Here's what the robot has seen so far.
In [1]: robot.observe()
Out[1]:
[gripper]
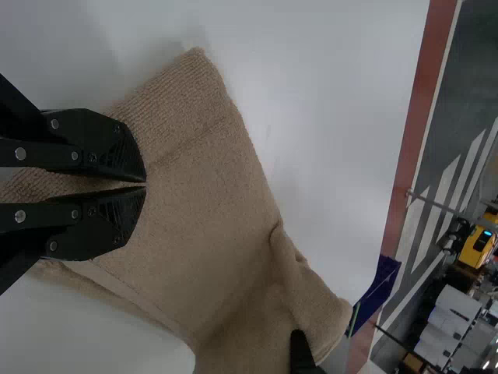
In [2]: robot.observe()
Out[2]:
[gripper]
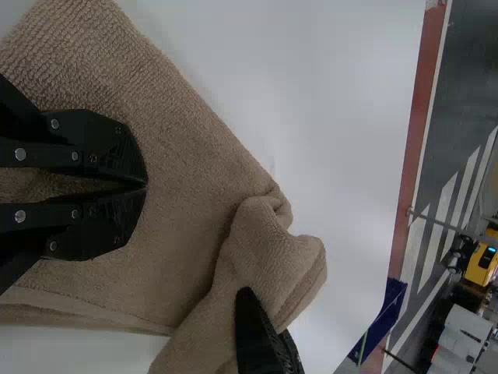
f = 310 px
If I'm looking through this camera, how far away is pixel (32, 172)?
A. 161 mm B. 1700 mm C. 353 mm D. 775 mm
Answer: A
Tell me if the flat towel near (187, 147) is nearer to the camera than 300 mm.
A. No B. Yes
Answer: B
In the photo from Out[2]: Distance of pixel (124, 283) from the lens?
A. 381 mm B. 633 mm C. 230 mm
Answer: C
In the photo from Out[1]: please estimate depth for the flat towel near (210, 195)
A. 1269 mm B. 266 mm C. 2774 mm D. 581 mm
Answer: B
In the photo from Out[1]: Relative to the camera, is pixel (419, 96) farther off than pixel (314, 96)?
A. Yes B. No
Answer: A
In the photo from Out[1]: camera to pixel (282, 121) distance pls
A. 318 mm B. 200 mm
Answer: A
